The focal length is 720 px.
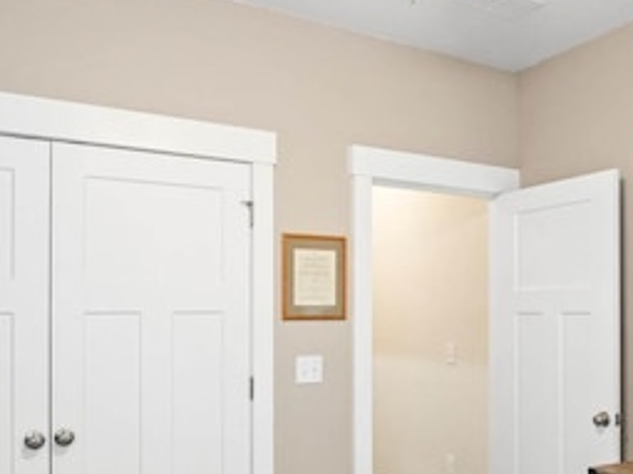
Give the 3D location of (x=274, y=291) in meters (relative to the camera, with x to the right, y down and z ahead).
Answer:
(-0.16, 0.25, 3.13)

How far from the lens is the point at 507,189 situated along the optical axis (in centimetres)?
370

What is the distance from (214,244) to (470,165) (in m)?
1.37

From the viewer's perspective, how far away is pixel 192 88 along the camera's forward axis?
10.3 ft

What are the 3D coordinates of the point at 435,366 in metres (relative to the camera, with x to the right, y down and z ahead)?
(0.78, 0.84, 4.52)

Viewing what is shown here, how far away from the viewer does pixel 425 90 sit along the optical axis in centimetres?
358

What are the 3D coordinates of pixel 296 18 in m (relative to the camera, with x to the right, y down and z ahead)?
(-0.06, -0.92, 3.33)

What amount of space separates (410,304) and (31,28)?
2.79m

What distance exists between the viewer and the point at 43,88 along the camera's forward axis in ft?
9.51

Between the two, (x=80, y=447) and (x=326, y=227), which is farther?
(x=326, y=227)

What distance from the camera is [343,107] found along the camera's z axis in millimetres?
3383

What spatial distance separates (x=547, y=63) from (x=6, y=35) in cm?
237

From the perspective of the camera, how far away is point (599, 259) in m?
3.04

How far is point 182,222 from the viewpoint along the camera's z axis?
3.03 meters

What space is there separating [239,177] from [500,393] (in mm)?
1683

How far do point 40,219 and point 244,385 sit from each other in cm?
98

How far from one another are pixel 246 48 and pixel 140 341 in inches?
50.9

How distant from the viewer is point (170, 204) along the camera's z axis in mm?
3020

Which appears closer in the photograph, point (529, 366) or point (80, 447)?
point (80, 447)

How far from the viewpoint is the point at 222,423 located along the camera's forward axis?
9.79 ft
